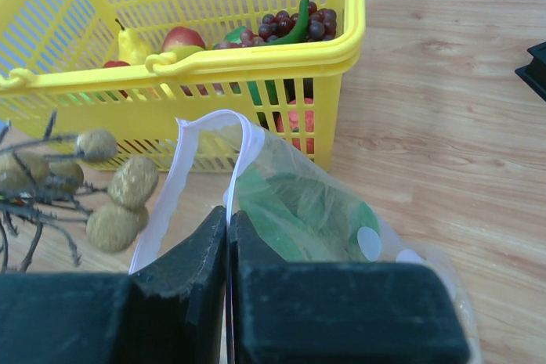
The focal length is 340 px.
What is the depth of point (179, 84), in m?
0.27
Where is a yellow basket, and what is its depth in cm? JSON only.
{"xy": [23, 55], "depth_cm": 43.9}
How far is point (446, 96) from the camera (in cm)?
45.2
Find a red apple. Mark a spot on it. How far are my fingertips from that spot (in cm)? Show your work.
Where the fingertips would meet: at (229, 215), depth ≈ 14.9 cm
Red apple: at (182, 37), depth ≈ 54.0 cm
Forward = object depth - fingertip depth = 54.0 - 14.9 = 39.1 cm
Right of the fingertips ≈ -9.0 cm
Down from the fingertips ≈ -23.9 cm
Straight-line distance = √(forward² + right² + down²) = √(39.1² + (-9.0)² + (-23.9)²) = 46.7 cm
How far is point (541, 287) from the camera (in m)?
0.33
